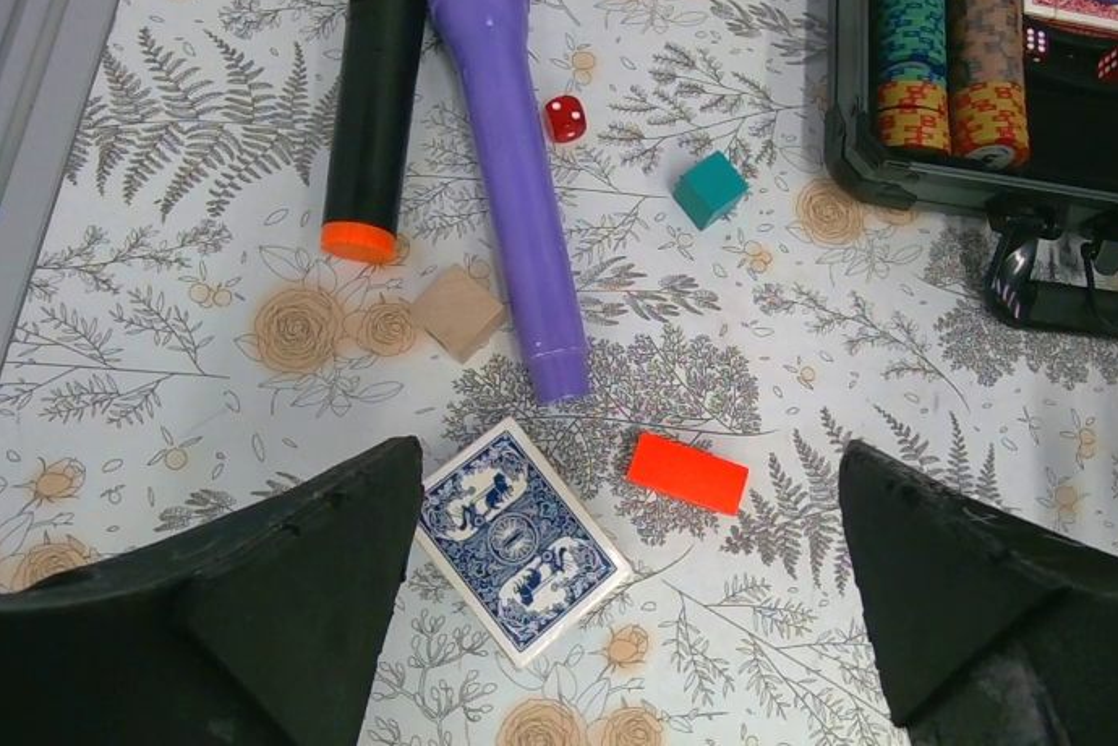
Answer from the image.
From the image, the width of the orange block is estimated at 2.4 centimetres.
The physical length of the orange block comes to roughly 5.3 centimetres.
The distance between the camera and the red die seen at [567, 122] comes out to 35.1 centimetres.
A grasp on the blue-backed card deck requires a jaw opening of about 8.9 centimetres.
